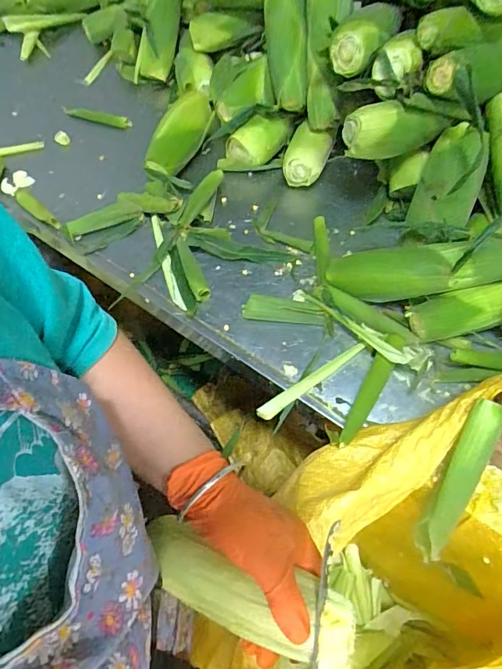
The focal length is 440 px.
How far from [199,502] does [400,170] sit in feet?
1.940

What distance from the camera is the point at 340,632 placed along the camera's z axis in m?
0.309

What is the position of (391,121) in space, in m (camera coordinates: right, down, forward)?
(0.195, -0.297, 0.610)

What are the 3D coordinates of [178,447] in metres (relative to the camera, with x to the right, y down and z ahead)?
(-0.059, 0.093, 0.358)

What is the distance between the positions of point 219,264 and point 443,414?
39.0cm

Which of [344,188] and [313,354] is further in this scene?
[344,188]

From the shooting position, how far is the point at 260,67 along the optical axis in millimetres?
752

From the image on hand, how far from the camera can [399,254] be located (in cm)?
59.3

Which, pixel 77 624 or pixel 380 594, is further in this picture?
pixel 380 594

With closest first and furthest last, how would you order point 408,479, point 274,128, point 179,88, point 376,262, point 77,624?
1. point 77,624
2. point 408,479
3. point 376,262
4. point 274,128
5. point 179,88

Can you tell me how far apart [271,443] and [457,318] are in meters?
0.714

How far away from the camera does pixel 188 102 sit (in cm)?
82.5

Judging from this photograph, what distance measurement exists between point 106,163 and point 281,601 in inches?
31.81

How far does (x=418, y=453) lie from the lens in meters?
0.476

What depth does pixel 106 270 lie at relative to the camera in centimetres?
70.1

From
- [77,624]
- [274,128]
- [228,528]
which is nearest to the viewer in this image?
[77,624]

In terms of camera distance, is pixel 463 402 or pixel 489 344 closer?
pixel 463 402

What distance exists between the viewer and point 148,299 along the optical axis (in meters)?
0.668

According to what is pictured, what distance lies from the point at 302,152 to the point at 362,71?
0.464 feet

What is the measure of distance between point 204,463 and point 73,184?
66.3 cm

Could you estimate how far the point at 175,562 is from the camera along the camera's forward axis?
1.195ft

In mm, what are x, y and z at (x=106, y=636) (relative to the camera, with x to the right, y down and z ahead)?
(-74, 154, 223)

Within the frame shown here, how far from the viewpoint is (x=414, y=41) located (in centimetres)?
61.3
